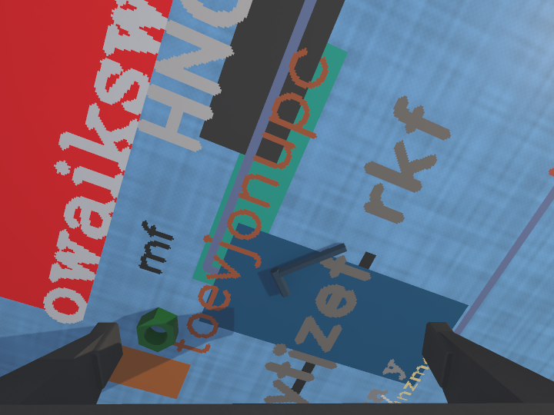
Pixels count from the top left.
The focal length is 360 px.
Operator: I need the distance from the fingertips to the nut located at (x=155, y=336). [cm]
Robot: 7.1 centimetres.
Operator: how far left right up down to get on the hex key located at (x=302, y=264)
[cm]
Robot: 1.3 centimetres right and 0.9 centimetres up, roughly.
Operator: What is the fingertip distance to point (x=429, y=208)? [cm]
Robot: Around 8.6 centimetres to point (x=429, y=208).
Operator: Say the move that gets the fingers lined up with point (x=343, y=60). [cm]
Robot: 2.6 centimetres right and 9.2 centimetres up in the tool frame.
Operator: How much left-right adjustment before the fingers are lined up with point (x=251, y=52)? [cm]
Robot: About 0.8 centimetres left.
